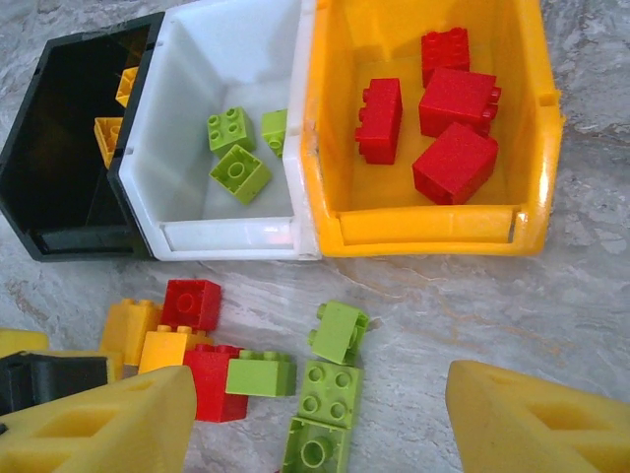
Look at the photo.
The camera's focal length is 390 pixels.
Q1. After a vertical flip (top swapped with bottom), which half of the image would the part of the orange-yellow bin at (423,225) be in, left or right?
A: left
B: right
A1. B

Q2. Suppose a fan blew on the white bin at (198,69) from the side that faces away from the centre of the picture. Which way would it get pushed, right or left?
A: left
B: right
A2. B

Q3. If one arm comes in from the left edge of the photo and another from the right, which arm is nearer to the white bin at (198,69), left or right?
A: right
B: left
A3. B

